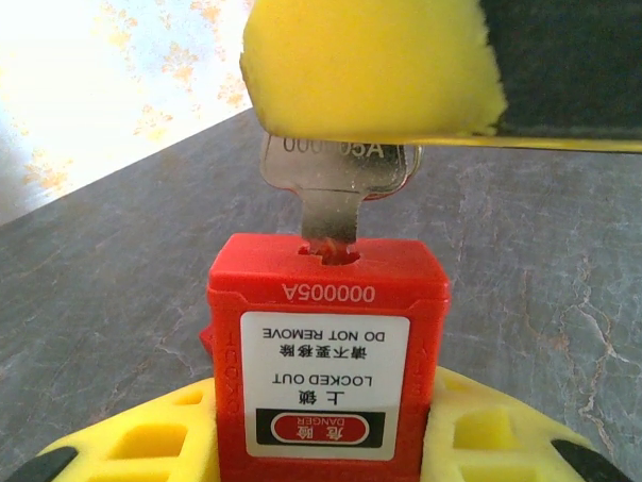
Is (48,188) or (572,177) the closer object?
(572,177)

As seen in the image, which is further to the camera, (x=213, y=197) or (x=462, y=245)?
(x=213, y=197)

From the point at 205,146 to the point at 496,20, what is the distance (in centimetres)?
57.8

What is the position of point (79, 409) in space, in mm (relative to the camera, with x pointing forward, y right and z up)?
(262, -153, -106)

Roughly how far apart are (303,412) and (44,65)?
54.2 cm

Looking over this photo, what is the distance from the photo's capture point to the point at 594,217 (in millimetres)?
345

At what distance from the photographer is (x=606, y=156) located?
417 mm

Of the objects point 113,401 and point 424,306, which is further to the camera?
point 113,401

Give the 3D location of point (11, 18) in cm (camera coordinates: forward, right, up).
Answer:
(42.6, -32.0, 22.9)

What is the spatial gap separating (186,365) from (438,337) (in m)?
0.248

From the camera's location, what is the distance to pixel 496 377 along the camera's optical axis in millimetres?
242

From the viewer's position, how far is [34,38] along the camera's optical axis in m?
0.445

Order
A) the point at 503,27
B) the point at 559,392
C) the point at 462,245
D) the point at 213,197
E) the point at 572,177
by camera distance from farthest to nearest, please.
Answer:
the point at 213,197, the point at 572,177, the point at 462,245, the point at 559,392, the point at 503,27

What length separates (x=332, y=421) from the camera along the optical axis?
7.0 cm

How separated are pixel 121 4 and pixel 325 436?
0.584 m

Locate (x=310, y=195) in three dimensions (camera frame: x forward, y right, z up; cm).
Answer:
(6.9, -0.2, 0.8)

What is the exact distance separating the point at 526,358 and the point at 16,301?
401 mm

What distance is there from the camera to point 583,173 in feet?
1.306

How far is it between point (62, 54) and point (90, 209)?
0.178 meters

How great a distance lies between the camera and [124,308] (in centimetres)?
33.2

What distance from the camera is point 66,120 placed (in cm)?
49.1

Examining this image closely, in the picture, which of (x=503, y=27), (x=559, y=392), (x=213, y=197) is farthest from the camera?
(x=213, y=197)

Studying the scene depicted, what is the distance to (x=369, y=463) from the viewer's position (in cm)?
7.3
